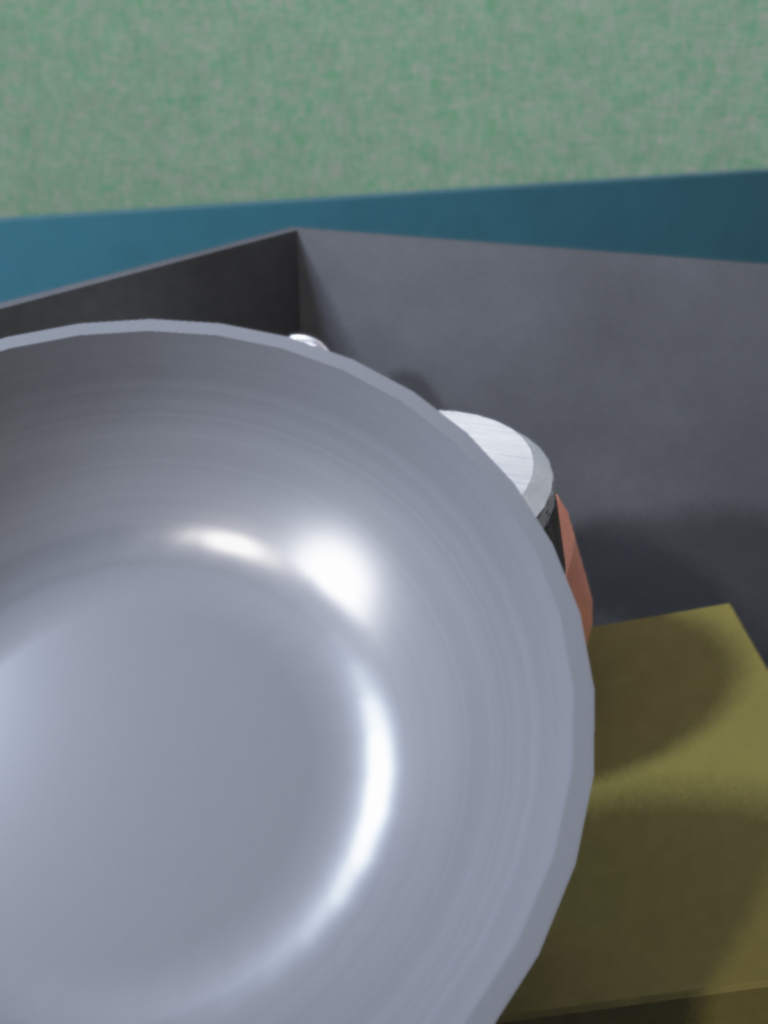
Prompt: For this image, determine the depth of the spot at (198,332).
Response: about 217 millimeters

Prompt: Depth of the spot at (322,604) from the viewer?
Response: about 215 millimeters

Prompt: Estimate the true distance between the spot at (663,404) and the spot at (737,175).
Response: about 683 millimeters

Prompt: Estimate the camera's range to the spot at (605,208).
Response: about 975 millimeters

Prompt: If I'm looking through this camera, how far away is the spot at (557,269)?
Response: about 416 millimeters

